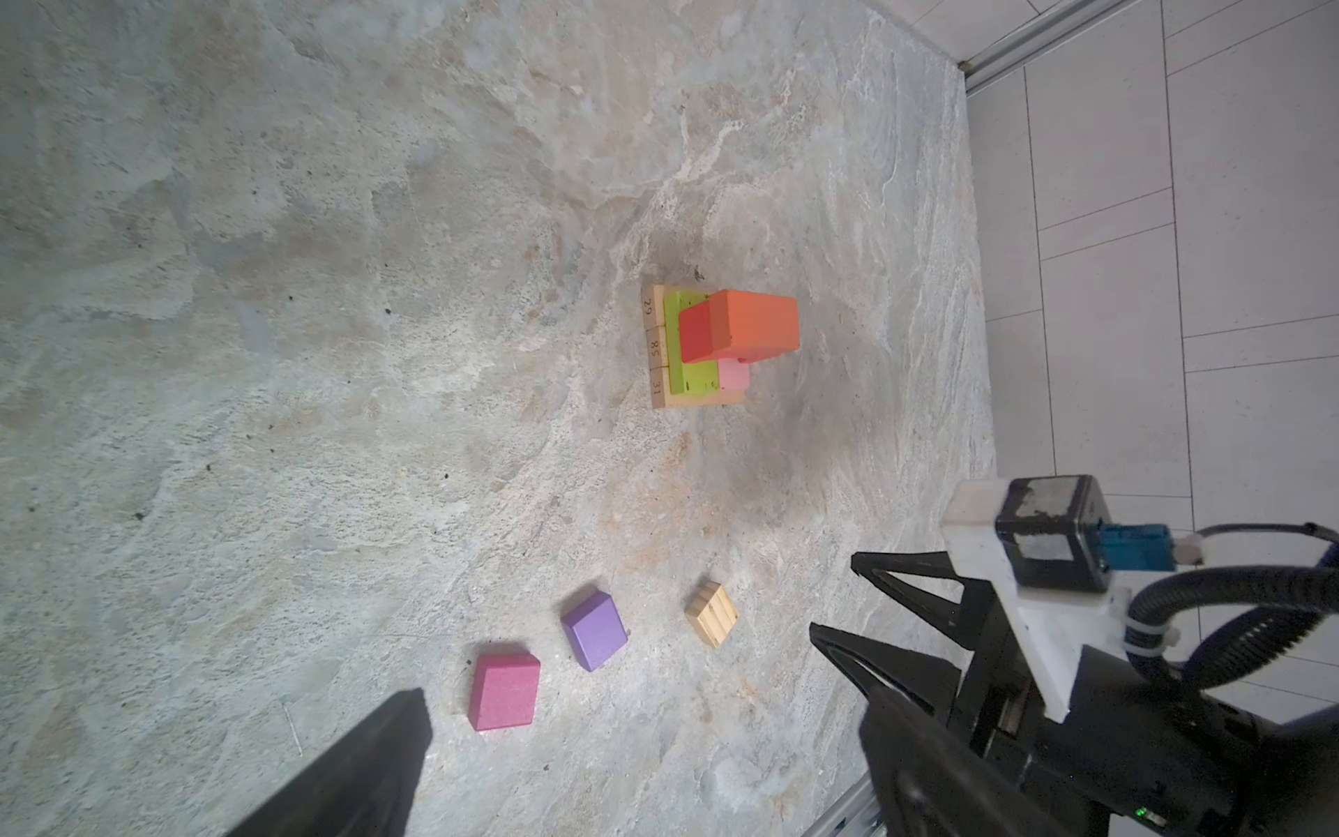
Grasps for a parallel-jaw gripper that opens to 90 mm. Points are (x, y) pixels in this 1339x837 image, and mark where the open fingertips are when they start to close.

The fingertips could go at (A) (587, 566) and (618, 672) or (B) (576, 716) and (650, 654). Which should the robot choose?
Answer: A

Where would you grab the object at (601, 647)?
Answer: [[554, 658], [626, 601]]

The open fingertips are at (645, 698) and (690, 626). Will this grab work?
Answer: No

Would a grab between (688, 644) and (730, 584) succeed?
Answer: Yes

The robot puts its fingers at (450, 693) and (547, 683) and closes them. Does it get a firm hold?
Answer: Yes

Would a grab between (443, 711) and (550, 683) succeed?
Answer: Yes

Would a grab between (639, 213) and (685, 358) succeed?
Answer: No

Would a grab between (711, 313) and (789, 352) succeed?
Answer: No

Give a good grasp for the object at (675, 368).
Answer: [[745, 272], [761, 395]]

